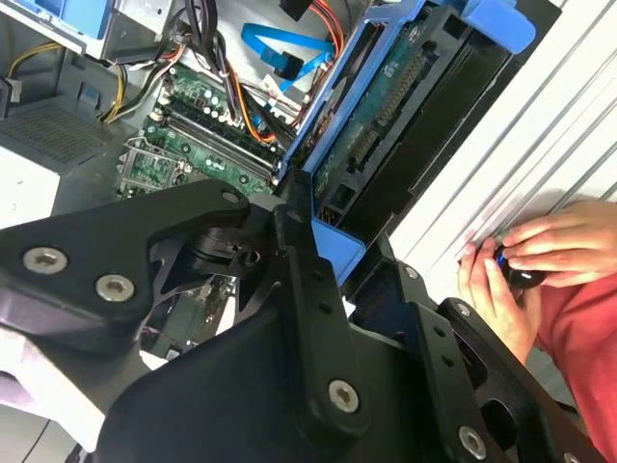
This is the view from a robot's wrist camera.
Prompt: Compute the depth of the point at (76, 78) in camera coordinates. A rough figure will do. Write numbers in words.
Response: Forty-two centimetres.

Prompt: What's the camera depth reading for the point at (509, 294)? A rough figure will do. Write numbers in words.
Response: Forty-six centimetres.

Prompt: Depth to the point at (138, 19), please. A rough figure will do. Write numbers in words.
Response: Twenty-five centimetres.

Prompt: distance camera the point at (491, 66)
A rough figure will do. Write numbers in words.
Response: Eleven centimetres.

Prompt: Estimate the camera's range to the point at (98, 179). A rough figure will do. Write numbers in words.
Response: Forty centimetres.

